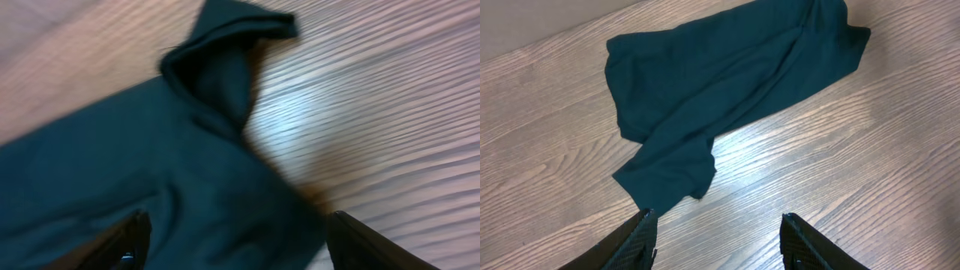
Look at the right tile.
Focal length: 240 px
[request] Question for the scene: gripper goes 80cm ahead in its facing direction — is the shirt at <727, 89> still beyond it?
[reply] No.
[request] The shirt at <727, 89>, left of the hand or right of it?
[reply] right
